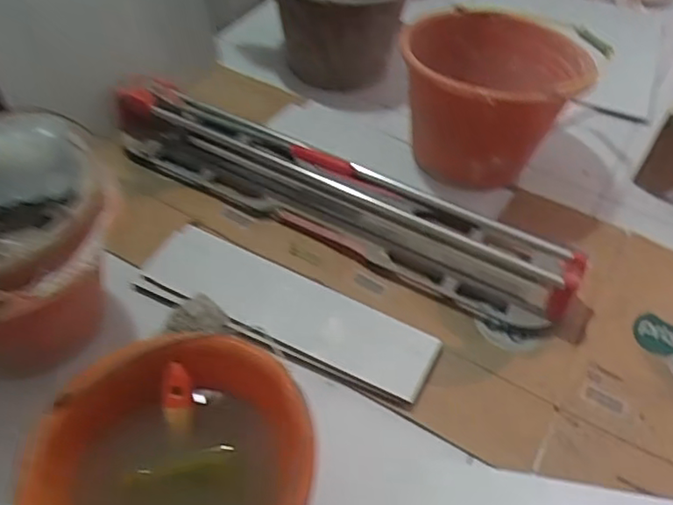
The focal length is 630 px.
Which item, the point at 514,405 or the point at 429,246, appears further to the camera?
the point at 429,246

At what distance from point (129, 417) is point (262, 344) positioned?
0.229 m

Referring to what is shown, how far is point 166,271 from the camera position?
854 millimetres

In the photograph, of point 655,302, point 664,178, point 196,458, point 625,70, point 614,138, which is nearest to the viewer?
point 196,458

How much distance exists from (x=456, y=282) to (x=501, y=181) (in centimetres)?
23.6

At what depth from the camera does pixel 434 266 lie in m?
0.902

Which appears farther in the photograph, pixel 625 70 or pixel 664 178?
pixel 625 70

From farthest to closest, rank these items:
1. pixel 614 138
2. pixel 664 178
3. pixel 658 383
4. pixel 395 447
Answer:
pixel 614 138
pixel 664 178
pixel 658 383
pixel 395 447

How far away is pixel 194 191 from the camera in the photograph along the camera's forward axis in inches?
39.04

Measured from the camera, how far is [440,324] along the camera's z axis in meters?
0.855

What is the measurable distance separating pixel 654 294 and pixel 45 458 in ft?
2.669

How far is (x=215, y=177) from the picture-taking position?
1.003m

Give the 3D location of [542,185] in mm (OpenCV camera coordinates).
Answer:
(344, -112, 1048)

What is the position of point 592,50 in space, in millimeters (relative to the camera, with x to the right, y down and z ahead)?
(403, -318, 990)

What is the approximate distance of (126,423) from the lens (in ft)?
2.002

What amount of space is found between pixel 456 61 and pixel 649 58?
2.059 feet

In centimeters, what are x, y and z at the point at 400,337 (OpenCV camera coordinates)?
(8.4, 11.1, 82.5)

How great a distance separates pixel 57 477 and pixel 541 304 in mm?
624

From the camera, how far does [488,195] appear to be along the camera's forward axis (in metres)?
1.016

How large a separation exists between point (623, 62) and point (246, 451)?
1.214m

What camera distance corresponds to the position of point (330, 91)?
1.232m

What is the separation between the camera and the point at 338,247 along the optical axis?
0.921 meters

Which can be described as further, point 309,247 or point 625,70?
point 625,70
